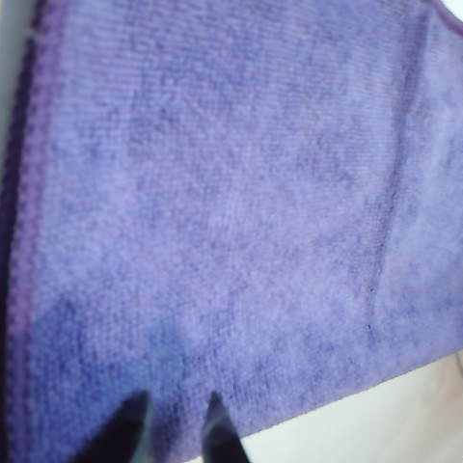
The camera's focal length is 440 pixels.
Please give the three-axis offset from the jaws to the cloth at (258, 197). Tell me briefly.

Shift 0.020 metres right, 0.023 metres up and 0.059 metres forward.

